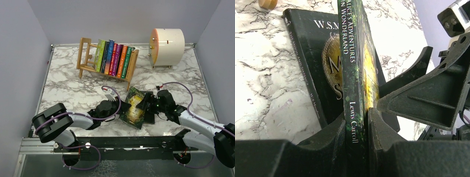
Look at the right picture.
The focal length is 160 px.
Question: I'm trying to figure out how much farther back the black book at 312,55 is than pixel 451,106. Any idea? No need to be exact. Answer in a sentence.
Answer: How much farther the black book at 312,55 is than pixel 451,106 from the camera: 5cm.

Question: Does pixel 303,129 or pixel 360,161 sit farther from the camera? Answer in a sentence.
Answer: Between pixel 303,129 and pixel 360,161, the one lying at greater depth is pixel 303,129.

Question: What's the depth to pixel 305,76? No need to be exact. Answer in a sentence.
Answer: The camera sees pixel 305,76 at a depth of 20cm.

Question: What is the depth value of pixel 355,56? No need to be exact. Answer in a sentence.
Answer: The distance between the lens and pixel 355,56 is 12cm.

Question: depth of pixel 296,95
No need to be exact. Answer in a sentence.
Answer: The camera is separated from pixel 296,95 by 20cm.

Question: how far away is pixel 282,135 from the camera in this shot
No need to be exact. Answer in a sentence.
Answer: Relative to the camera, pixel 282,135 sits at a depth of 18cm.

Question: distance from the black book at 312,55 to pixel 296,95? No need to be exact. Answer in a sentence.
Answer: A string stretched from the black book at 312,55 to pixel 296,95 would measure 5cm.

